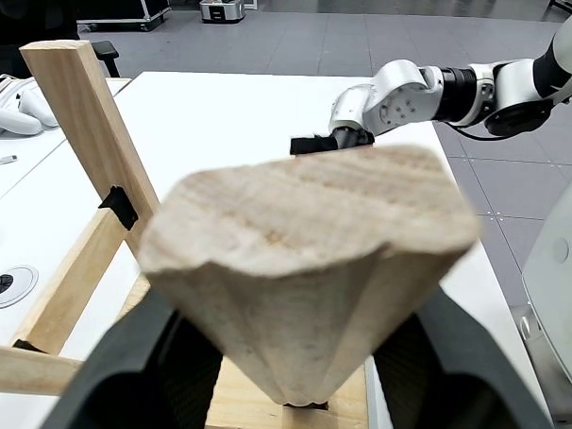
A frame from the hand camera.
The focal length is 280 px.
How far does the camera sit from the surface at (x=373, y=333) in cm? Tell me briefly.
Around 6.2 centimetres.
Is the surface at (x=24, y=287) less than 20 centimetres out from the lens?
No.
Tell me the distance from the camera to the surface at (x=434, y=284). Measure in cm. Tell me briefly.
Somewhere near 4.7 centimetres.
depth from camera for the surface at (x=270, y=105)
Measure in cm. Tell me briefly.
It's 63.9 centimetres away.
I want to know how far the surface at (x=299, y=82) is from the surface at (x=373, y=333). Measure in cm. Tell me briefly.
About 74.6 centimetres.
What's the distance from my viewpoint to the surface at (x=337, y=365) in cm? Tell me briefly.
Estimated at 7.5 centimetres.
